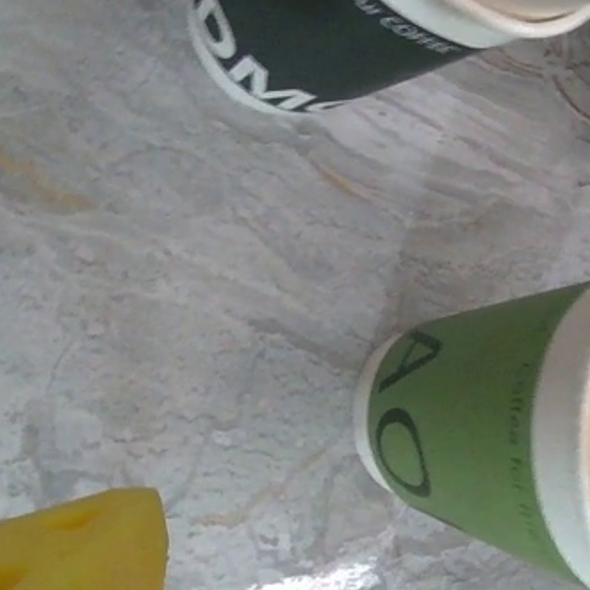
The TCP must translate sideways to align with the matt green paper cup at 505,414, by 0.028 m to the right.
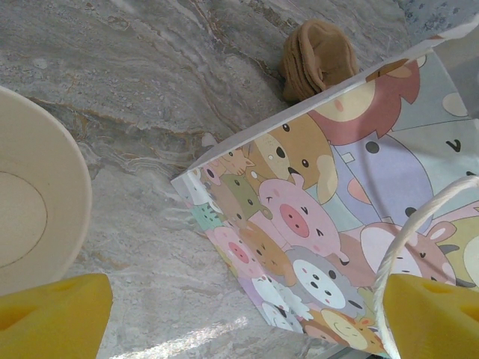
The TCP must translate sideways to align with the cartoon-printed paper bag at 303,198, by 0.035 m to the right.
